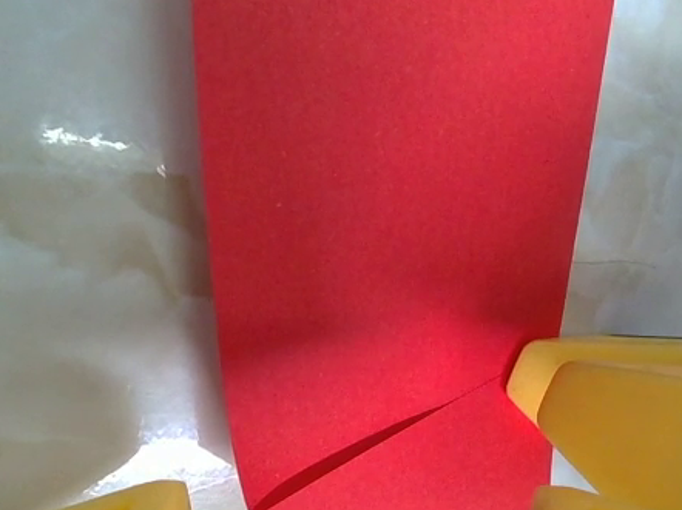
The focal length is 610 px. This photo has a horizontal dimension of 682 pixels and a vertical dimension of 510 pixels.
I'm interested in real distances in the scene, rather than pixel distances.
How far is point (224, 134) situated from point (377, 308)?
0.151ft

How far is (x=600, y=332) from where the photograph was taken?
170mm

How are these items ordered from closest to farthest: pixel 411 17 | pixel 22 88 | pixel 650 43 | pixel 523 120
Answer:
pixel 22 88, pixel 411 17, pixel 523 120, pixel 650 43

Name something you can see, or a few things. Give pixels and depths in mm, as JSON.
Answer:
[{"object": "paper", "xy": [398, 194], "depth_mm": 119}]

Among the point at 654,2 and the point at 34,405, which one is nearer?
the point at 34,405

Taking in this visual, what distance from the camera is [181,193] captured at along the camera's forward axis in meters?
0.097

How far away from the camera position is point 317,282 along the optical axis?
11.3 centimetres

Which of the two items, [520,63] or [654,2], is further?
[654,2]

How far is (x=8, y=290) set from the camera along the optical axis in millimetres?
86

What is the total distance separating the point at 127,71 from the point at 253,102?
0.020 metres

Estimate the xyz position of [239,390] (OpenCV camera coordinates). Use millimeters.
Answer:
(-18, 25, 110)

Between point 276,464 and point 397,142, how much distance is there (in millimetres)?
67

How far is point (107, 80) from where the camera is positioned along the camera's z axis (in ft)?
0.287

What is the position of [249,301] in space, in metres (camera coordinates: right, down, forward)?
(-0.016, 0.008, 0.107)

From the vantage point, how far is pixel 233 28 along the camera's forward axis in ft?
0.313

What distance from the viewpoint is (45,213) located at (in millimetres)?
87

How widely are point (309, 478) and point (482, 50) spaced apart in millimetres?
93

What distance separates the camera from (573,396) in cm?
11.9
